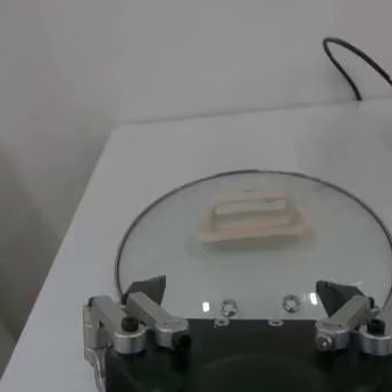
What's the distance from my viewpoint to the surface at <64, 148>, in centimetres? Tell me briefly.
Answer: Roughly 71.1 centimeters.
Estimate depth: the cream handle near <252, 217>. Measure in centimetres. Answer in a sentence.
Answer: The depth is 36.3 centimeters.
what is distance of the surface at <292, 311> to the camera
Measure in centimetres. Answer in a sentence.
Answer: I'd estimate 31.5 centimeters.
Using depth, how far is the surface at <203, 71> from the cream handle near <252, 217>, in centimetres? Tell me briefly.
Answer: About 36.4 centimeters.
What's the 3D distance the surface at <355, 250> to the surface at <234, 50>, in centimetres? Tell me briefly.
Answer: ~40.5 centimeters
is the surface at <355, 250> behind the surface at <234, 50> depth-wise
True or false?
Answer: False
